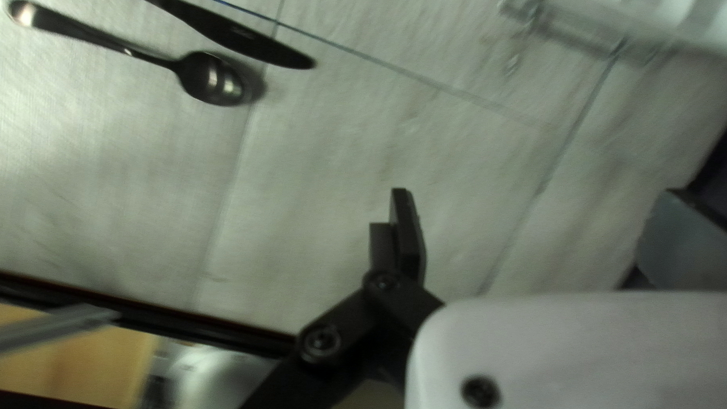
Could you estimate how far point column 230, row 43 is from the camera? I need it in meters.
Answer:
0.344
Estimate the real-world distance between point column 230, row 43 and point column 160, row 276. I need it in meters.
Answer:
0.244
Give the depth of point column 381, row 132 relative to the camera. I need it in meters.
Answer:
0.389
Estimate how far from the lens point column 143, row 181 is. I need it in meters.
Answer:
0.382
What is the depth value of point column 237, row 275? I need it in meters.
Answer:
0.430
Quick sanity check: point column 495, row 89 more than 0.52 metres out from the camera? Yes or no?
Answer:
no
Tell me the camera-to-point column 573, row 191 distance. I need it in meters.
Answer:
0.434
